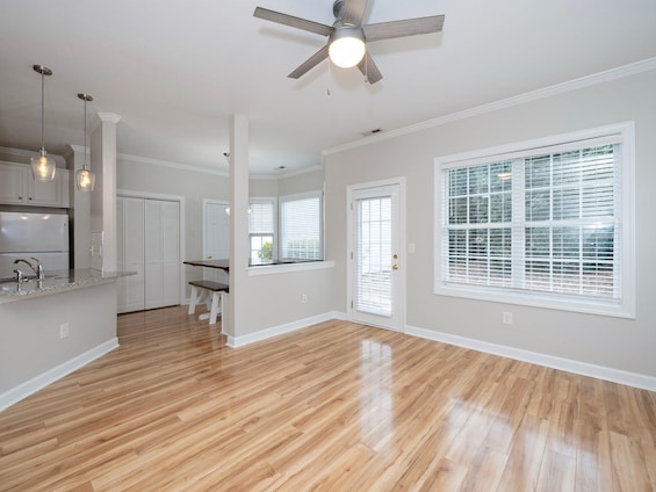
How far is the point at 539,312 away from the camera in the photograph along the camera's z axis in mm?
3169

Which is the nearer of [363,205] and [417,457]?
[417,457]

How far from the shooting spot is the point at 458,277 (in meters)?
3.80

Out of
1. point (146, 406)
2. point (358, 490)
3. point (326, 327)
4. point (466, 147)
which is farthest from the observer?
point (326, 327)

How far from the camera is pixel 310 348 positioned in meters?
3.58

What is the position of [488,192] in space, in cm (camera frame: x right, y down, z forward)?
(185, -62, 355)

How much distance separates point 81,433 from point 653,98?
5104 millimetres

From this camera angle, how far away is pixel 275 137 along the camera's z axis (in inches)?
179

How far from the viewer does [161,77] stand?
280 centimetres

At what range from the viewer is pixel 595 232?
9.63 feet

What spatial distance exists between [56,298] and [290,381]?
231 cm

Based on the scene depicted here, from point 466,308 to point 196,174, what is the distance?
550cm

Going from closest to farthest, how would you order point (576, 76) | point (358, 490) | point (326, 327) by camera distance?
1. point (358, 490)
2. point (576, 76)
3. point (326, 327)

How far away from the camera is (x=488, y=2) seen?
1969 mm

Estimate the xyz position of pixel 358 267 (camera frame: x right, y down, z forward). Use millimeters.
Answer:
(465, 333, 4738)

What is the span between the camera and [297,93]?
3161 mm

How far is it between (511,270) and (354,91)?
2.58m

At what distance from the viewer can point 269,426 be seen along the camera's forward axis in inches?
82.9

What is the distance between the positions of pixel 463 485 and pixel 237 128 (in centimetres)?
387

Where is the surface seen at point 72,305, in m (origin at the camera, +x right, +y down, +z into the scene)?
(-2.54, 0.59, 2.99)

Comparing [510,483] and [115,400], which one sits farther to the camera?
[115,400]

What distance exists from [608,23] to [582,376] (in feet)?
9.54
